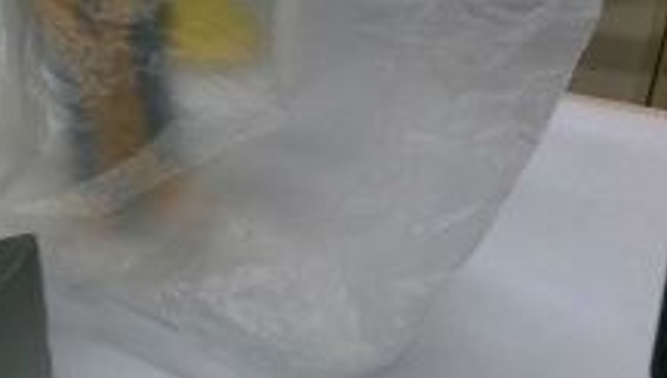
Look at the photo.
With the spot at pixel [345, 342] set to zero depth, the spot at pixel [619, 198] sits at 125 millimetres.
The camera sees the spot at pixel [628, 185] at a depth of 366 millimetres.
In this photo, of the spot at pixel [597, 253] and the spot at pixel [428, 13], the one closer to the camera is the spot at pixel [428, 13].
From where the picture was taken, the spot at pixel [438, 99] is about 198 millimetres away.
